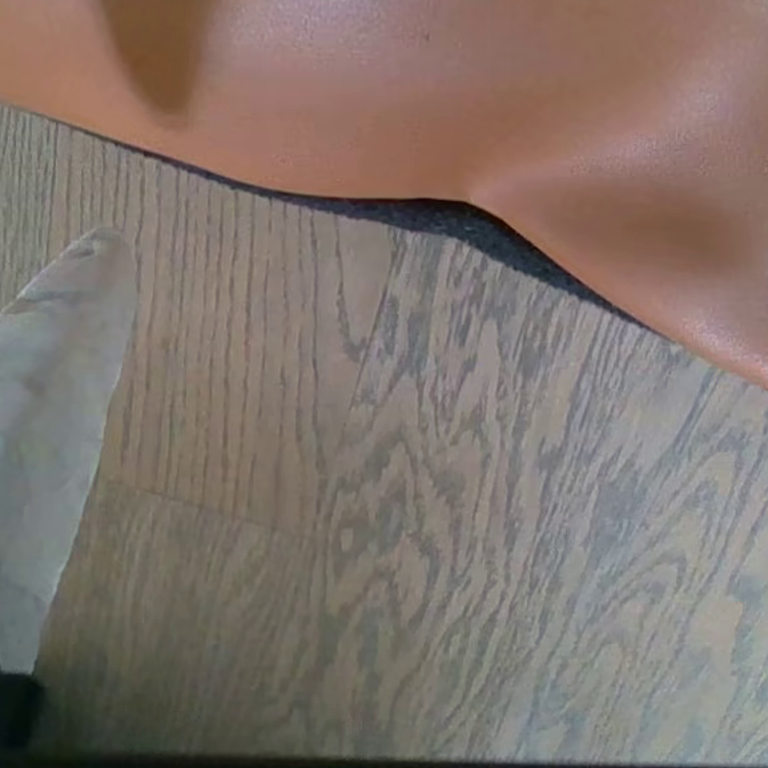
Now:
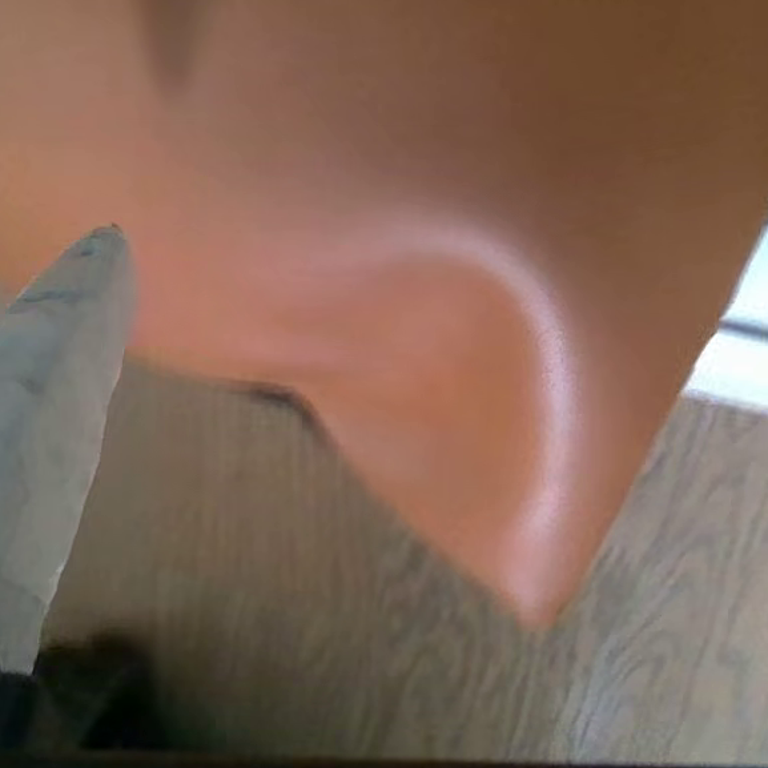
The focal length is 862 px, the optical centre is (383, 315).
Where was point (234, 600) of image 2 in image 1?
[144, 511]
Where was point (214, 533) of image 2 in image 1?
[124, 421]
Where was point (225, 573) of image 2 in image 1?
[134, 475]
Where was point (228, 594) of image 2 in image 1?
[136, 503]
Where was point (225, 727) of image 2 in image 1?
[121, 672]
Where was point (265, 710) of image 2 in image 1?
[173, 650]
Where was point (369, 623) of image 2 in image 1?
[312, 541]
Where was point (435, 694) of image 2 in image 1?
[386, 630]
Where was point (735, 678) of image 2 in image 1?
[743, 611]
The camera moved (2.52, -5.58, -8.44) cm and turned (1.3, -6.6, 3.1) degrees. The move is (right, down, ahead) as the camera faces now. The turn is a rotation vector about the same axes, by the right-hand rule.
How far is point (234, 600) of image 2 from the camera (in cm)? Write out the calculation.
Match in image 1: (144, 511)
Lens distortion: small
With the camera's turn undone = (144, 511) rotated by (-1.3, 6.6, -3.1) degrees = (258, 536)
Disparity in y = 536 - 600 = -64 px
Pixels from centre = 536 - 315 = 221 px
Depth = (focal length * move down - pixels from centre * move ahead) / disparity = (862 * (-5.58) - 221 * (-8.44)) / (-64) = (-4809.96 - (-1865.24)) / (-64) = -2944.72 / (-64) = 46.0 cm
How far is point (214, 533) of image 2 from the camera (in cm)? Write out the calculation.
Match in image 1: (124, 421)
Lens distortion: small
With the camera's turn undone = (124, 421) rotated by (-1.3, 6.6, -3.1) degrees = (235, 449)
Disparity in y = 449 - 533 = -84 px
Pixels from centre = 449 - 315 = 134 px
Depth = (focal length * move down - pixels from centre * move ahead) / disparity = (862 * (-5.58) - 134 * (-8.44)) / (-84) = (-4809.96 - (-1130.96)) / (-84) = -3679 / (-84) = 43.8 cm
